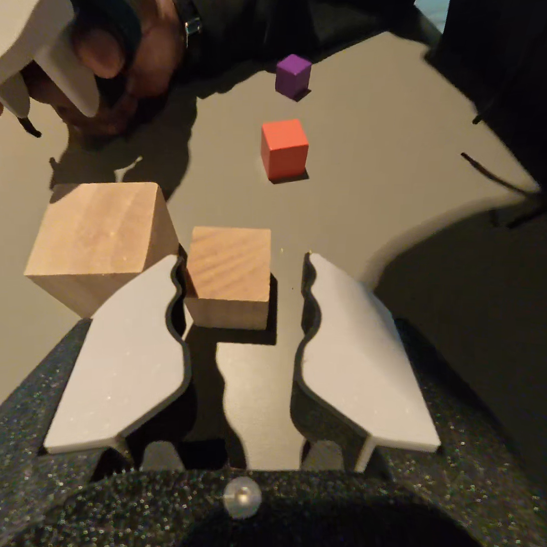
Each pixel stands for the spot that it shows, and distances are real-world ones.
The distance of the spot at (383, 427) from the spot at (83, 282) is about 0.126 m.
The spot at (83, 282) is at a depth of 0.130 m.
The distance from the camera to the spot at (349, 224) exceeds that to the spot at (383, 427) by 0.141 m.
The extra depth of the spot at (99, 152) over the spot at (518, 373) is 0.059 m.
